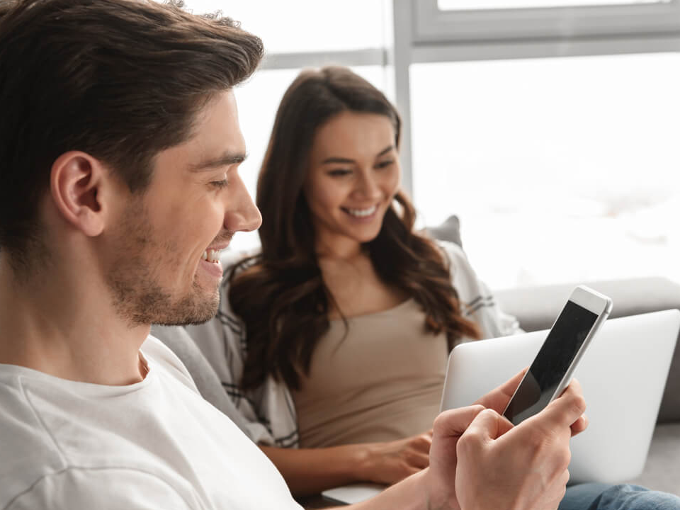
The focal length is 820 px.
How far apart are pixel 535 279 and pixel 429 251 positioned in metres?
1.11

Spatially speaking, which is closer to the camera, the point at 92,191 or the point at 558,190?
the point at 92,191

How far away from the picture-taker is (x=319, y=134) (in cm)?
165

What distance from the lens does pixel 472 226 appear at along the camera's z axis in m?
2.71

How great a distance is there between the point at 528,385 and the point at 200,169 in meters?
0.47

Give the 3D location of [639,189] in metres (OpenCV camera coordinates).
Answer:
(1.01, -0.22, 2.72)

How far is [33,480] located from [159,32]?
0.39m

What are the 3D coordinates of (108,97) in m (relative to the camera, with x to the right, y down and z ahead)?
(-0.20, -0.14, 0.70)

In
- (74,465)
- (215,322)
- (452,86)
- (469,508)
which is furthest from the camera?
(452,86)

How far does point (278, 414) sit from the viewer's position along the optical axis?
156 centimetres

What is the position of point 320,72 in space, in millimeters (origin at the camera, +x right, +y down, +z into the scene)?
(-40, -380, 1690)

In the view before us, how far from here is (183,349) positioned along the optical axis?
1.36 metres

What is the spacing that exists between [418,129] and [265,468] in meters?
1.79

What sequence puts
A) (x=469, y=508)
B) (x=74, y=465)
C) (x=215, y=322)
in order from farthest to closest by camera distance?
(x=215, y=322) > (x=469, y=508) > (x=74, y=465)

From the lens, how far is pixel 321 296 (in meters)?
1.66

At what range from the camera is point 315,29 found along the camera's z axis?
2461 millimetres

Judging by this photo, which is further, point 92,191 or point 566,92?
point 566,92

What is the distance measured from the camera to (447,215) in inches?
105

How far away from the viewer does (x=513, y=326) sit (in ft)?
6.14

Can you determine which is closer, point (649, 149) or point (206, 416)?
point (206, 416)

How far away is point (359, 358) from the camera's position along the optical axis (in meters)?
1.61

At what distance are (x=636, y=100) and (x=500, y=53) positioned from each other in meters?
0.51

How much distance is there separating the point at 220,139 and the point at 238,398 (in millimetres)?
876
